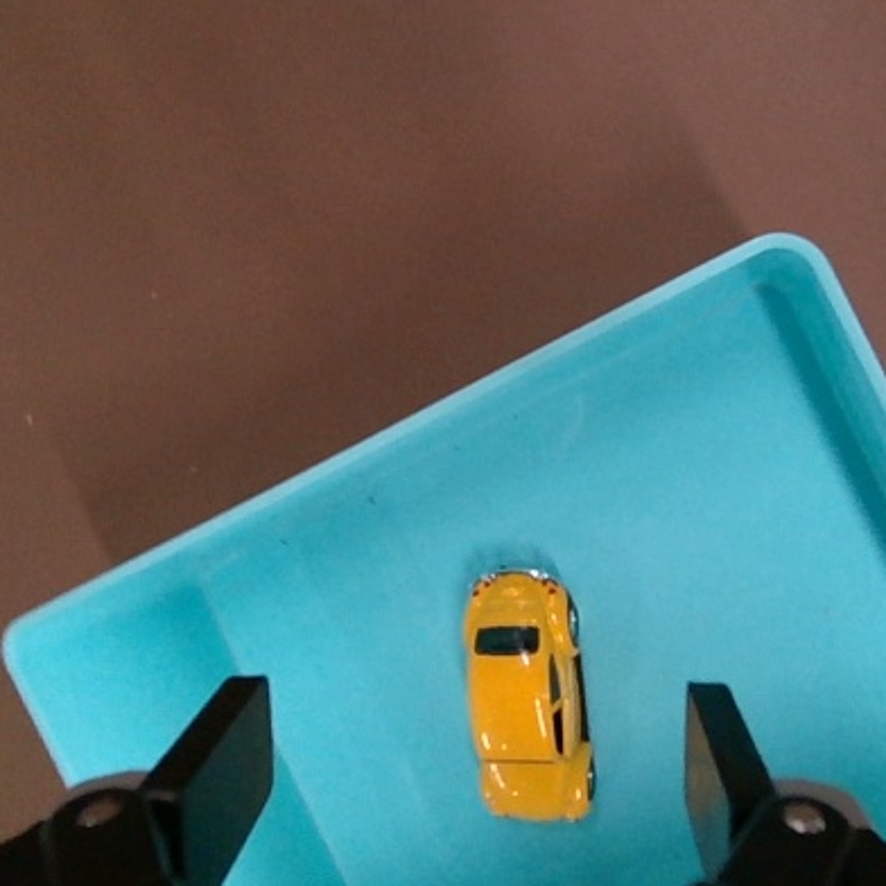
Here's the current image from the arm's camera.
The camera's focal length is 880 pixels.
Drag the turquoise bin at (708, 459) horizontally toward the nearest side edge of the frame. Which of its sides is at the back, right or left?
(A) right
(B) left
(B) left
In a per-half count of items, which half's total, right or left, does the turquoise bin at (708, 459) add to?
(A) right
(B) left
(A) right
